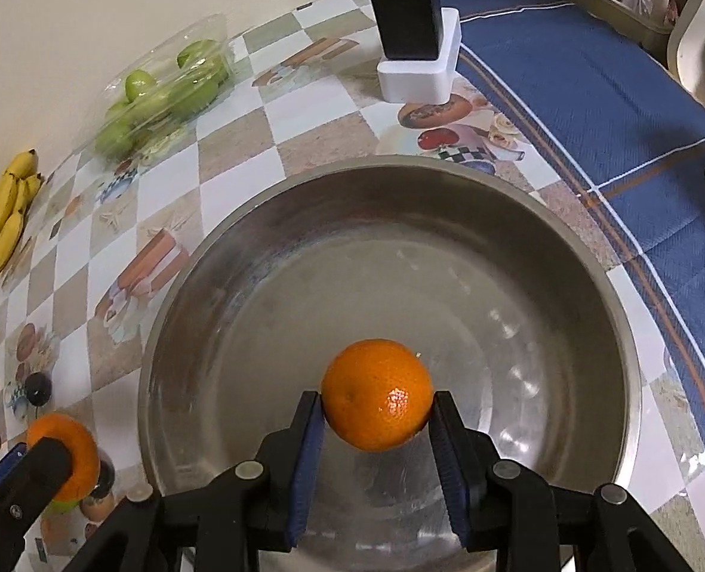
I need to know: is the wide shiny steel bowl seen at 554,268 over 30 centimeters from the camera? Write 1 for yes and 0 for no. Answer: 0
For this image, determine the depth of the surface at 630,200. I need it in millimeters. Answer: The depth is 168 millimeters.
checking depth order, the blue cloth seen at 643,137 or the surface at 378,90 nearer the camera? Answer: The blue cloth seen at 643,137 sits closer.
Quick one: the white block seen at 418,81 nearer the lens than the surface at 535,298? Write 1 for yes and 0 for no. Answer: 0
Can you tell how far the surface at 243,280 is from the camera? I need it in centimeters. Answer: The depth is 20.4 centimeters.
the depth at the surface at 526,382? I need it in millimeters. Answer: 149 millimeters from the camera.
